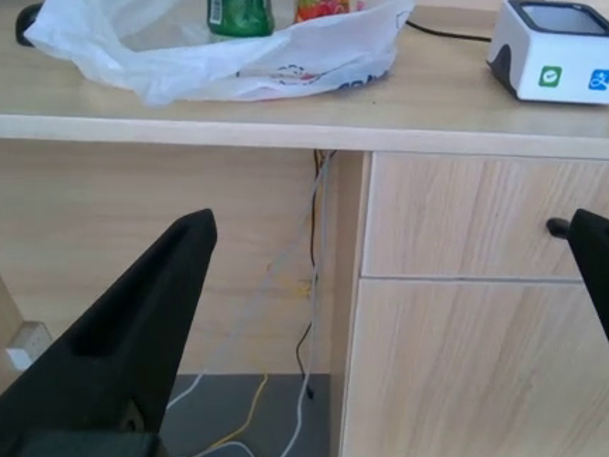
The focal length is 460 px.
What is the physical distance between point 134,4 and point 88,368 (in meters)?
0.49

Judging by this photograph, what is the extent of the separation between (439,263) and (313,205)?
50.9 centimetres

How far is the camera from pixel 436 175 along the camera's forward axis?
37.0cm

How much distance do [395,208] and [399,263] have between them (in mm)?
67

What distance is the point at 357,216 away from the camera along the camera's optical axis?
41.6cm

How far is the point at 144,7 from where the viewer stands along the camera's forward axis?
0.50 m

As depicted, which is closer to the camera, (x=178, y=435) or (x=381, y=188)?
(x=381, y=188)

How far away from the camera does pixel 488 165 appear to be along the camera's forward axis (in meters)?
0.36

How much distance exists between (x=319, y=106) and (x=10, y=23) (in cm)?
42.9

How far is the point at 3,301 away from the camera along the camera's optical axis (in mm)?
1102

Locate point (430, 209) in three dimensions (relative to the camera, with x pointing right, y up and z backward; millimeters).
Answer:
(110, 16, -392)

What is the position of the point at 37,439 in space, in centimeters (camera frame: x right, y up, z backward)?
(-3.6, -2.9, -6.6)

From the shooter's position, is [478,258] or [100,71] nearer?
[100,71]

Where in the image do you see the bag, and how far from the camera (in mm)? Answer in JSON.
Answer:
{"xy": [193, 65], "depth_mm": 318}

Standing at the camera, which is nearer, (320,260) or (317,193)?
(317,193)

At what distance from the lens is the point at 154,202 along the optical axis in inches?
38.18

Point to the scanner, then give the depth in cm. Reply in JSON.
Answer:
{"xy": [563, 51], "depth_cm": 36.9}

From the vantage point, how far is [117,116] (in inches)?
14.21

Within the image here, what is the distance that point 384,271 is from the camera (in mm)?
441
